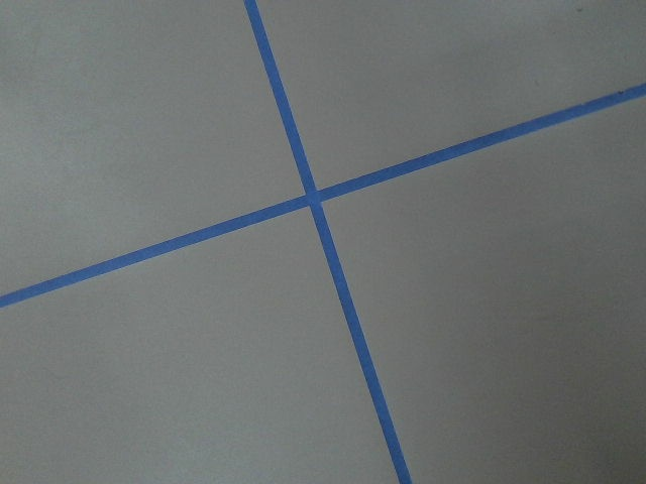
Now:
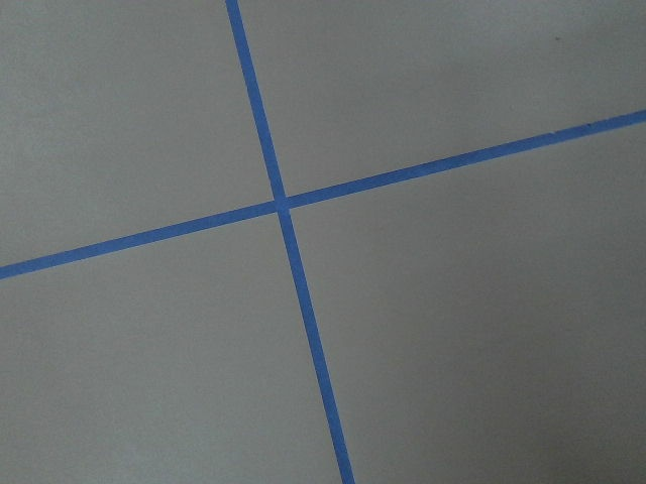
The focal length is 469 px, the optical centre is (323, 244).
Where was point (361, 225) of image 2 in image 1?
[394, 212]
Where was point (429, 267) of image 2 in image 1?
[466, 249]
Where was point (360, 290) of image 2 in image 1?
[398, 278]
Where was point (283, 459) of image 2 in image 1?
[332, 451]
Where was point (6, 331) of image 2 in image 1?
[62, 339]
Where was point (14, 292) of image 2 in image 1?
[67, 302]
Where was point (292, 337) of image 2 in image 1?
[333, 328]
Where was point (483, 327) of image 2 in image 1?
[528, 306]
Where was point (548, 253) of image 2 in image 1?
[590, 226]
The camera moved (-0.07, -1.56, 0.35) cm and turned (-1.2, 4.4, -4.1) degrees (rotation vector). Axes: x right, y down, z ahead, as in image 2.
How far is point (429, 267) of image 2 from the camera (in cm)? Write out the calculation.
In image 1: (466, 249)
Lens distortion: small
Corrected for the turn = (466, 249) rotated by (1.2, -4.4, 4.1) degrees = (427, 248)
Shift in y = 248 − 267 = -19 px
Pixels from centre = 248 − 244 = 4 px
Depth = (focal length × move down − pixels from centre × move ahead) ÷ shift = (469 × (-1.56) − 4 × 0.35) ÷ (-19) = (-731.64 − 1.4) ÷ (-19) = -733.04 ÷ (-19) = 38.6 cm
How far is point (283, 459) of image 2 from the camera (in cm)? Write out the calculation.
In image 1: (332, 451)
Lens distortion: small
Corrected for the turn = (332, 451) rotated by (1.2, -4.4, 4.1) degrees = (282, 439)
Shift in y = 439 − 459 = -20 px
Pixels from centre = 439 − 244 = 195 px
Depth = (focal length × move down − pixels from centre × move ahead) ÷ shift = (469 × (-1.56) − 195 × 0.35) ÷ (-20) = (-731.64 − 68.25) ÷ (-20) = -799.89 ÷ (-20) = 40.0 cm
